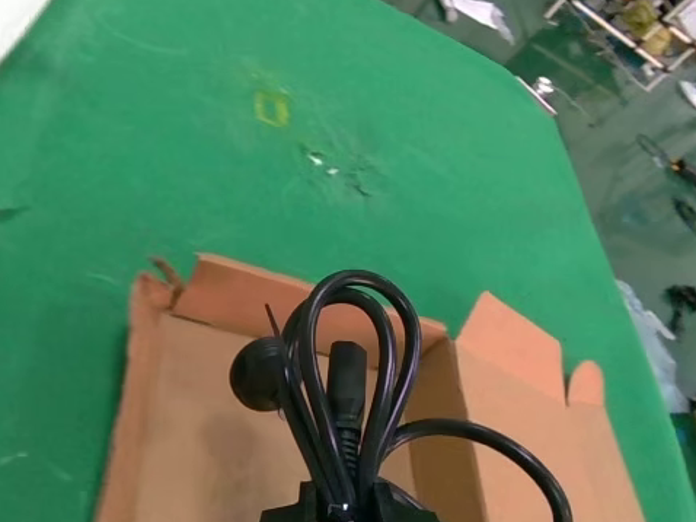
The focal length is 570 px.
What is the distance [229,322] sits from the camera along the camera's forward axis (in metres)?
0.346

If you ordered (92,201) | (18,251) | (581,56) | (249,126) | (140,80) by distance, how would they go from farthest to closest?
(581,56), (249,126), (140,80), (92,201), (18,251)

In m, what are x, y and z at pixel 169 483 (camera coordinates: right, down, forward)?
(-0.092, 0.114, 0.281)

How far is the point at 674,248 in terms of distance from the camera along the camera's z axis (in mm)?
2966

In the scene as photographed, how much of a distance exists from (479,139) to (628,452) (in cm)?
36.6

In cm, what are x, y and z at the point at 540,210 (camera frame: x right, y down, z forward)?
(21.7, -5.6, 66.6)

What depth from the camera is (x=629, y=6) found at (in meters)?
4.156

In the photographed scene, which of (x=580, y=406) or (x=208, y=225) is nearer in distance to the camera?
(x=208, y=225)

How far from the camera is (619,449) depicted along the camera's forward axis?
19.56 inches

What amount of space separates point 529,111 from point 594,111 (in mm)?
3011

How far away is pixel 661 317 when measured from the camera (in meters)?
2.482

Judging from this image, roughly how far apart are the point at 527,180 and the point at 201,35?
0.398 metres

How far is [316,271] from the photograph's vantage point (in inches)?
16.78

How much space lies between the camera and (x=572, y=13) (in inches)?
169.51

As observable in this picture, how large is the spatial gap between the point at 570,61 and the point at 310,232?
382.9 cm

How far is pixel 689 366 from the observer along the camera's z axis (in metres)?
2.367

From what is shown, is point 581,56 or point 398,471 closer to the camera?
point 398,471

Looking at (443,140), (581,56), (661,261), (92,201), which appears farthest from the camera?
(581,56)

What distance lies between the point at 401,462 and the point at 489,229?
0.291m

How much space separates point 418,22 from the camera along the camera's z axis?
0.770 meters

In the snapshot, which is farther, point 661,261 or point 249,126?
point 661,261

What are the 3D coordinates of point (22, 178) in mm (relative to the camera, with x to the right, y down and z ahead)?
(-185, -47, 313)

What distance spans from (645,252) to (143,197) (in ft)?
9.303
